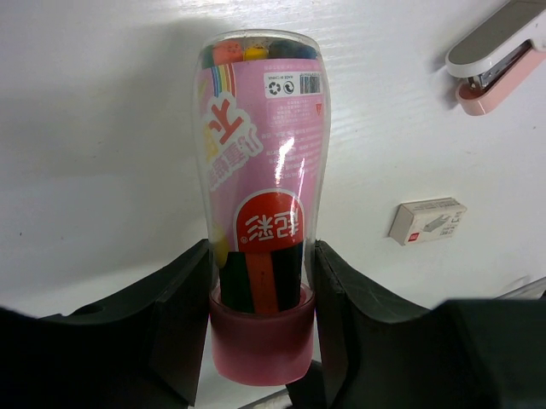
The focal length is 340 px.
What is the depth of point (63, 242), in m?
0.176
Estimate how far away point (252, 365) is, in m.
0.119
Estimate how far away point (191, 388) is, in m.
0.108
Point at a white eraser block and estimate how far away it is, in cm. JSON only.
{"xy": [427, 221], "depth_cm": 25.4}
